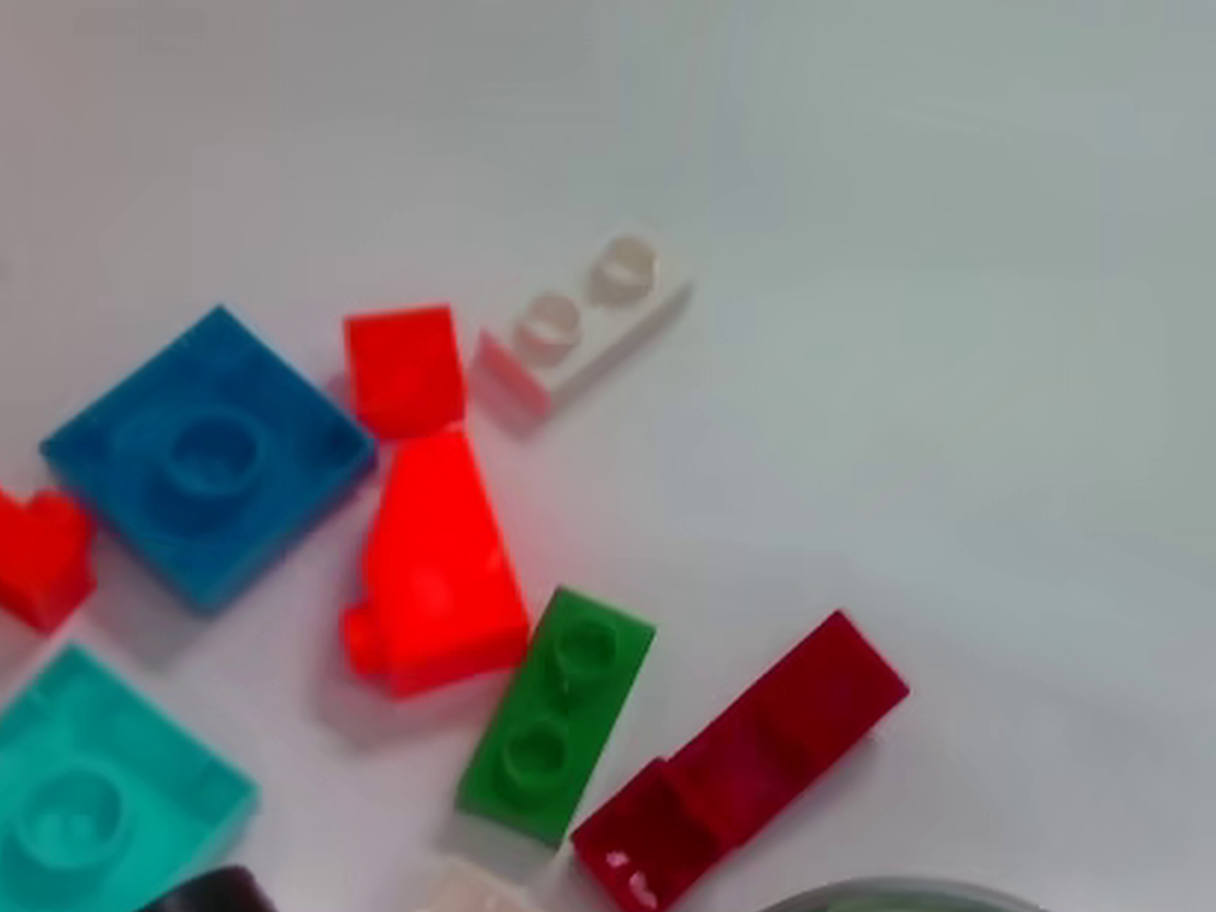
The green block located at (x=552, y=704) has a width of 1.5 centimetres.
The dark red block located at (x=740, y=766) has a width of 1.5 centimetres.
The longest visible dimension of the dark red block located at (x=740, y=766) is 4.8 centimetres.
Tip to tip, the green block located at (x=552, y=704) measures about 3.2 centimetres.
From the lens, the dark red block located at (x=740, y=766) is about 24.3 centimetres away.
